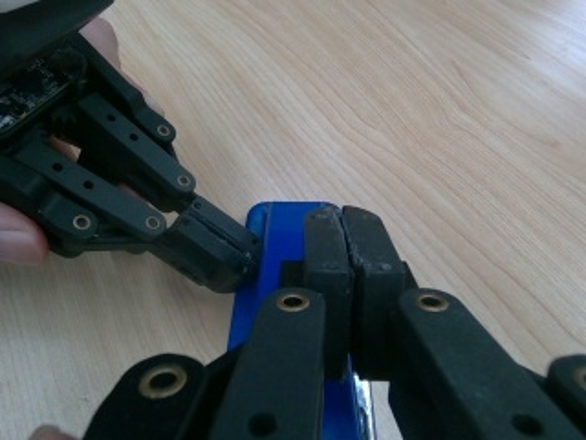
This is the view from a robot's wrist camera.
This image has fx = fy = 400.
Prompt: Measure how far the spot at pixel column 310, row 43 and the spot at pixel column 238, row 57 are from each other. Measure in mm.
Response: 56mm

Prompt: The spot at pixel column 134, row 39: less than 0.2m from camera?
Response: no

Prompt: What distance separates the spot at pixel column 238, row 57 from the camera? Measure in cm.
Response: 28.8cm

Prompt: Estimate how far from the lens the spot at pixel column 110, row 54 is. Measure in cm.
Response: 16.7cm

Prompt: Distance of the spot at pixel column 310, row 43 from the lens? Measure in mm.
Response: 300mm

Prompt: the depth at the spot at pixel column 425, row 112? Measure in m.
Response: 0.258m

